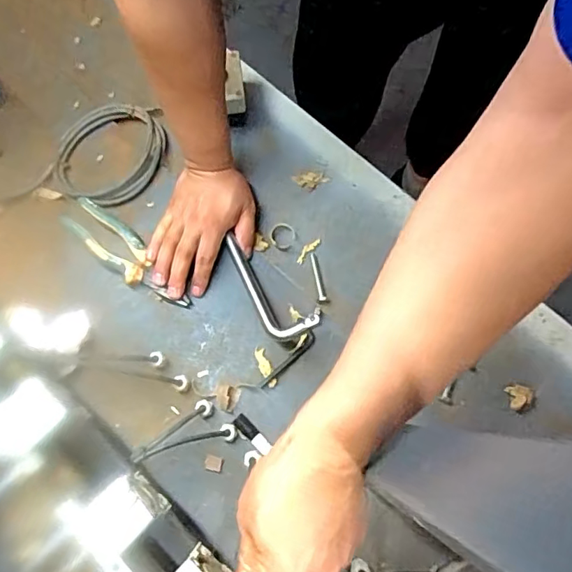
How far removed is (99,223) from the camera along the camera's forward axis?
2.155 feet

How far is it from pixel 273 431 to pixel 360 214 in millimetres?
296

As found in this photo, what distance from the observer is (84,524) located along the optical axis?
0.396 meters

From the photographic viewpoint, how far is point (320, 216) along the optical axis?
2.225ft

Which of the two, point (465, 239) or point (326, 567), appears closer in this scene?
point (465, 239)

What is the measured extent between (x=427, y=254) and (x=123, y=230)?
1.412 feet

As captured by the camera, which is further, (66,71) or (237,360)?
(66,71)

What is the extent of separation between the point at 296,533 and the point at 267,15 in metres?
1.294

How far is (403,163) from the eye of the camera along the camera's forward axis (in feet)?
3.673

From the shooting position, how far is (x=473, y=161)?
12.20 inches

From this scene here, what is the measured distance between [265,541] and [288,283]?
1.173ft

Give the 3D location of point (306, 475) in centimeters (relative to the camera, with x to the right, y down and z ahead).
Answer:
(1.2, 12.2, 33.5)

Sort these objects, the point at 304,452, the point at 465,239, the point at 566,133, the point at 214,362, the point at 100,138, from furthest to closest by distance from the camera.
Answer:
the point at 100,138 → the point at 214,362 → the point at 304,452 → the point at 465,239 → the point at 566,133

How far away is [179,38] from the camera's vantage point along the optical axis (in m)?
0.443

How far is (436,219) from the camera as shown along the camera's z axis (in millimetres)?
321

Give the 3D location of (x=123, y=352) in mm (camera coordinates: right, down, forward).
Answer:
(-197, 80, 606)

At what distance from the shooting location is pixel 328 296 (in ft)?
2.126

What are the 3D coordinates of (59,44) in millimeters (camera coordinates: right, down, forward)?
(-335, -357, 738)

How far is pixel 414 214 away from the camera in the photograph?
1.104ft

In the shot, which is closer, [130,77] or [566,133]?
[566,133]

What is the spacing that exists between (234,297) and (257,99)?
0.281m

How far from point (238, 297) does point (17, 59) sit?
0.482 metres

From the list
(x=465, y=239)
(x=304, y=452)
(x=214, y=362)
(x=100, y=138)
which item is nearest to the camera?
(x=465, y=239)
